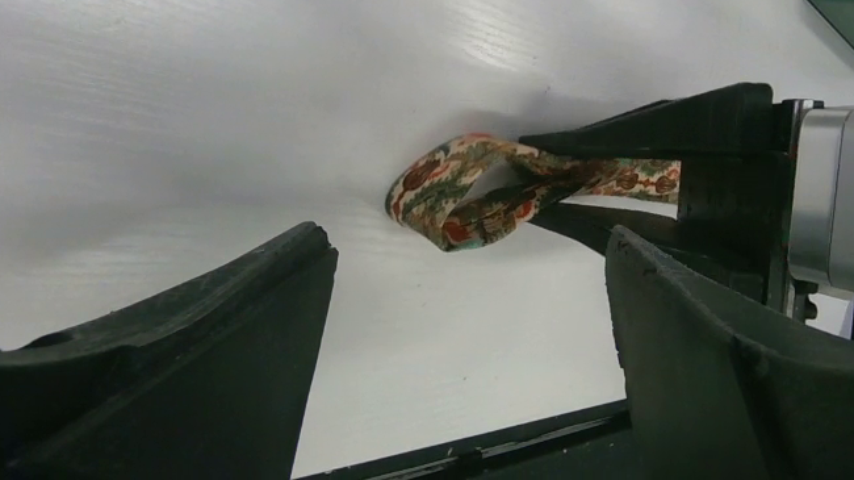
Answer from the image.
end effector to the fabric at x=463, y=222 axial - 54 millimeters
